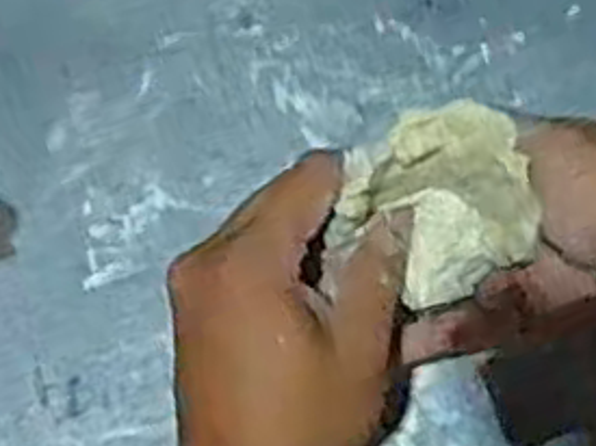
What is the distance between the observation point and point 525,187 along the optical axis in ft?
1.358

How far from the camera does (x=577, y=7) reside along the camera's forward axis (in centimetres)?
63.0

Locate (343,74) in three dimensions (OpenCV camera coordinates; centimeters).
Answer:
(2.3, -7.6, 62.3)

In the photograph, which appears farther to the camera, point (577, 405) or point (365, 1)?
point (365, 1)

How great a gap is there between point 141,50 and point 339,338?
265 mm

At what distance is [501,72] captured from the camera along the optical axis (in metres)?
0.623

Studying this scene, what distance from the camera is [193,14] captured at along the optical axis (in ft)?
2.094

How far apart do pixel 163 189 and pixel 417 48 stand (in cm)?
14.8

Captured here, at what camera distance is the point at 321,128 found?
2.013ft

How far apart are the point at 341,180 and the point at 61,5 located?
10.95 inches

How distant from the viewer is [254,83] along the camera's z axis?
0.624 meters

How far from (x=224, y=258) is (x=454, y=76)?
0.252 meters

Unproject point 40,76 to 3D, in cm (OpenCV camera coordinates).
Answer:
(-13.1, -7.5, 62.9)

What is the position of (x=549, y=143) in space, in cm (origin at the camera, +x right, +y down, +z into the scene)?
(8.9, -2.8, 42.5)

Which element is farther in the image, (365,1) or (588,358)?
(365,1)

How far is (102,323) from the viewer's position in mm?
586

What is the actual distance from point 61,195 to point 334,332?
0.756 feet

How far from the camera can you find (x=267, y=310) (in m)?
0.409

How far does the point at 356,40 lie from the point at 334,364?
0.253 m

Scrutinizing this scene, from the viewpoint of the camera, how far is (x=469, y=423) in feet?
1.840
